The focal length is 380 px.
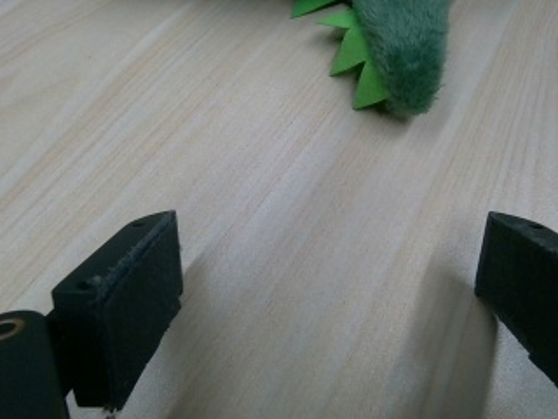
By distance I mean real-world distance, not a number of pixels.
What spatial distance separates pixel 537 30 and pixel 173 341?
17.9cm

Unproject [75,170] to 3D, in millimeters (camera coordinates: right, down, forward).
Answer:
(-65, -13, 124)

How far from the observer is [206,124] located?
0.131 meters

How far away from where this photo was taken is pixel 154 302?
0.244 feet

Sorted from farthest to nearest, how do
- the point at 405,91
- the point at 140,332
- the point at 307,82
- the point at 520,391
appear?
1. the point at 307,82
2. the point at 405,91
3. the point at 520,391
4. the point at 140,332

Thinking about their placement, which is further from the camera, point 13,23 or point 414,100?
point 13,23

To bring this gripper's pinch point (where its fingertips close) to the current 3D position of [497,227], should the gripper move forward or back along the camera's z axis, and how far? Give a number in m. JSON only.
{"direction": "back", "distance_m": 0.032}

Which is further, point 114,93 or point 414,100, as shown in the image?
point 114,93

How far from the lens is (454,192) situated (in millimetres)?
115

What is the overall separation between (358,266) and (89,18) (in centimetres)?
15.0

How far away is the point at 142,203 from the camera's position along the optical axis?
118 mm

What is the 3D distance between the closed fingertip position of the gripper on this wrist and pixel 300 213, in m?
0.010

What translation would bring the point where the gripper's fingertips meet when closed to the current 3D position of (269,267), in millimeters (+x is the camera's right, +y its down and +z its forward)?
(-18, 9, -7)

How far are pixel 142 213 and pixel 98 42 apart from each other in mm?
83

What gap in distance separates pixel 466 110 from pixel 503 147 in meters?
0.018

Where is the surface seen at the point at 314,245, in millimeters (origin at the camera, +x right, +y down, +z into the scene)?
(10, 10, 109)

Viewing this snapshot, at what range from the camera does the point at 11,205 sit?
119 mm

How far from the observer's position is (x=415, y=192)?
0.380 ft

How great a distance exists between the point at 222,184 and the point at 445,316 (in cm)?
7.5

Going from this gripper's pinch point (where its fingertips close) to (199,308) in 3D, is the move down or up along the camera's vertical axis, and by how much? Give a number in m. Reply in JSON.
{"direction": "down", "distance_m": 0.019}

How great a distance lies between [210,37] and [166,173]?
0.215 ft

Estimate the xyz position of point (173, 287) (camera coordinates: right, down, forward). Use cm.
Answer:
(-2.3, 1.7, 8.6)

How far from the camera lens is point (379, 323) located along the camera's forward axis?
9.8 centimetres

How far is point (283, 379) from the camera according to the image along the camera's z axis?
93 mm

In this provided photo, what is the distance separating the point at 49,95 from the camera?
14.0 centimetres

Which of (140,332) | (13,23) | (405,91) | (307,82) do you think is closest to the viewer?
(140,332)

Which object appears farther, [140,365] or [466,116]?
[466,116]
